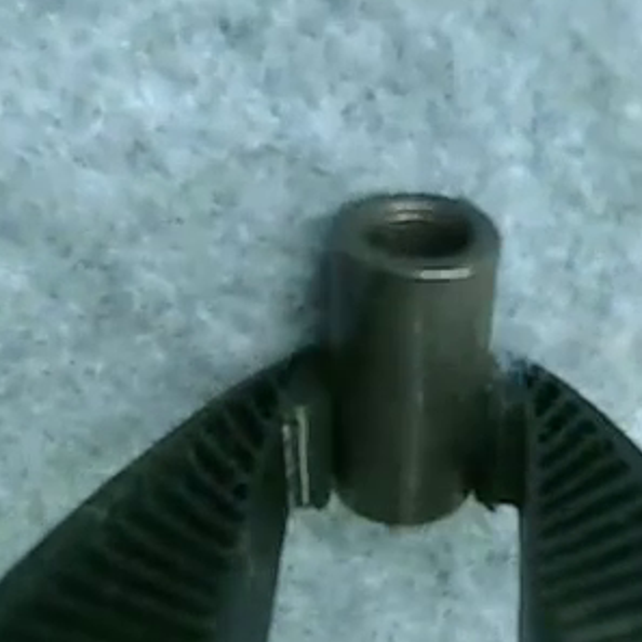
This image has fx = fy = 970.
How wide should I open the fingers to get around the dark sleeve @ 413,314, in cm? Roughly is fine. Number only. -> 2
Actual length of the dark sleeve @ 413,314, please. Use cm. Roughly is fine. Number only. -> 4
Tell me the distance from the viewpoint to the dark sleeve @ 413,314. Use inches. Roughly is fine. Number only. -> 4
